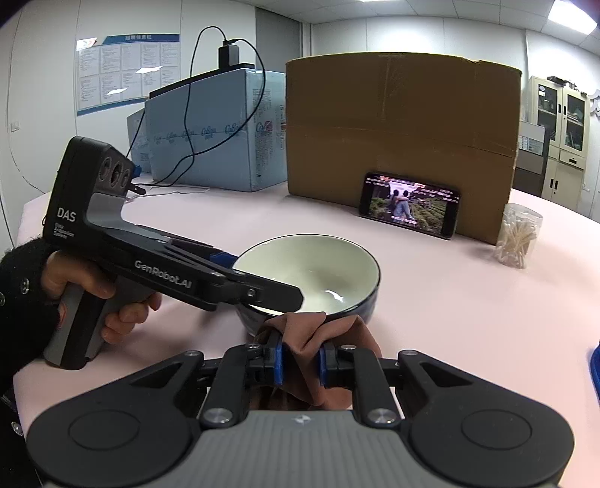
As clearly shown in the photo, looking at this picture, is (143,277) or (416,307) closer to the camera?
(143,277)

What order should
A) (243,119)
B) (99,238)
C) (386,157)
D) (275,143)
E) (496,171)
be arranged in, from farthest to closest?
(275,143), (243,119), (386,157), (496,171), (99,238)

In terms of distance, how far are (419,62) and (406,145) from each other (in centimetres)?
15.2

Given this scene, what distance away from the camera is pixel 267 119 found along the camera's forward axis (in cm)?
59.0

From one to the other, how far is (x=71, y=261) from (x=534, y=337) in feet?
1.370

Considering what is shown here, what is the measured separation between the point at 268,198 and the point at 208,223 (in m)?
0.162

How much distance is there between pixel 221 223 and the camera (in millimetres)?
475

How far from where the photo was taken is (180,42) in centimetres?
215.6

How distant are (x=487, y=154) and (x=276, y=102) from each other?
1.561ft

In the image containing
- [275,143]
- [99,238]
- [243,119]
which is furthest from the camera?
[275,143]

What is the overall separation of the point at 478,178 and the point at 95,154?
48.1 cm

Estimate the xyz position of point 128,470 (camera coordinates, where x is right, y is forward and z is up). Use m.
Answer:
(-0.031, 0.033, -0.037)

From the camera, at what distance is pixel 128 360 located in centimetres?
20.1

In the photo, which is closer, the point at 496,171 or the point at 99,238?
the point at 99,238

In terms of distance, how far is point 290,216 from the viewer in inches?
19.37

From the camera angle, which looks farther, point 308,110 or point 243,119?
point 243,119

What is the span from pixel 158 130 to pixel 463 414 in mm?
967

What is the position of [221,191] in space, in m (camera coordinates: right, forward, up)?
(-0.196, 0.665, 0.186)

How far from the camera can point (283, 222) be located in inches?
18.44

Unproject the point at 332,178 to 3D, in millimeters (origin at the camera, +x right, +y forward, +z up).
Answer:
(64, 529, 171)

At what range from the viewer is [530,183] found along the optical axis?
1509 mm

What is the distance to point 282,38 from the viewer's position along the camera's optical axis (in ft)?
10.407

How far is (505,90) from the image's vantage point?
10.74 inches
